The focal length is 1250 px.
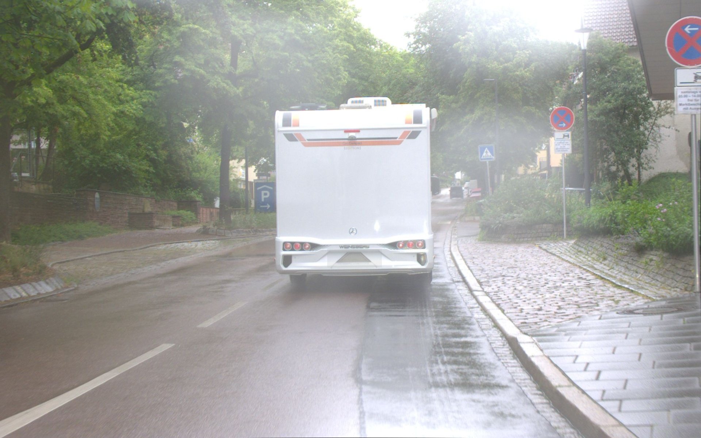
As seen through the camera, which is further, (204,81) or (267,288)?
(204,81)

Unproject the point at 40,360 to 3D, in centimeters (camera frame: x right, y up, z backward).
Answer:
(-267, -126, -1088)

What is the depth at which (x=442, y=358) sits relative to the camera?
1715 cm

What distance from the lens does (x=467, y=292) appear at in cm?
1710

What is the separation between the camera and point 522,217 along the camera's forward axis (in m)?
31.6

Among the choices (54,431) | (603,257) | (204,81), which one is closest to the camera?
(54,431)

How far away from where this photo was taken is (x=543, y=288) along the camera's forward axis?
16950 millimetres

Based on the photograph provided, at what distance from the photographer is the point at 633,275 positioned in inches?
719

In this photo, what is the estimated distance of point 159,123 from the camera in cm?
4360

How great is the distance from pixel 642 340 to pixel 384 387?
6.79 metres

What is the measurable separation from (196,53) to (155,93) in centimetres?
178

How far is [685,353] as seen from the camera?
394 inches

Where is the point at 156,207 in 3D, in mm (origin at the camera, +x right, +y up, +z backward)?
(-7178, 268, -46761)

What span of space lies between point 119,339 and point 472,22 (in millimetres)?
50665

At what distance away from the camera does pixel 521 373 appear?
10.1 m

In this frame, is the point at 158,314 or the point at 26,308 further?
the point at 26,308

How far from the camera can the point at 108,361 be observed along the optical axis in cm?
1064

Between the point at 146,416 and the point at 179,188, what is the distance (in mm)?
45569

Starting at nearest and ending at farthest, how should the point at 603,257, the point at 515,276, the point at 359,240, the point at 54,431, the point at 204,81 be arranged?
the point at 54,431 → the point at 359,240 → the point at 515,276 → the point at 603,257 → the point at 204,81

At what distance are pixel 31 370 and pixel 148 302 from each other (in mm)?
6258

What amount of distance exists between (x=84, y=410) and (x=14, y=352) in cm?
326

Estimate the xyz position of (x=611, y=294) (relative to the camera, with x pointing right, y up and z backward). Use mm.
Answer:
(3289, -992, -15604)
